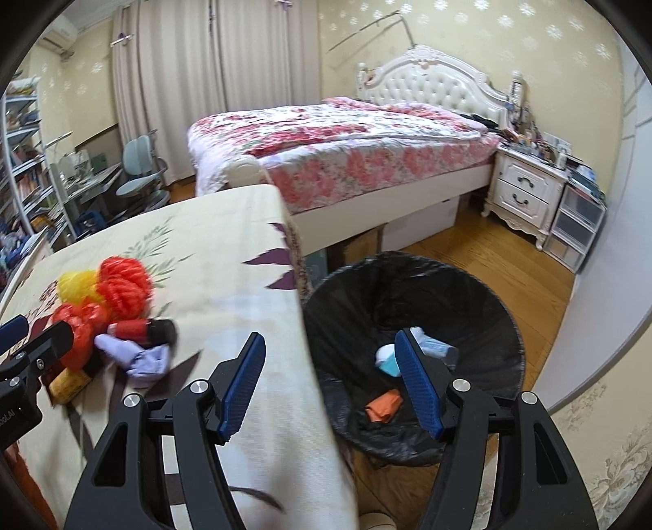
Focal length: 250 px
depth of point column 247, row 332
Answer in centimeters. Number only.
18
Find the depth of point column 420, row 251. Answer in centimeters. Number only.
127
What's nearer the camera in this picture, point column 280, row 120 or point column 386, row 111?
point column 280, row 120
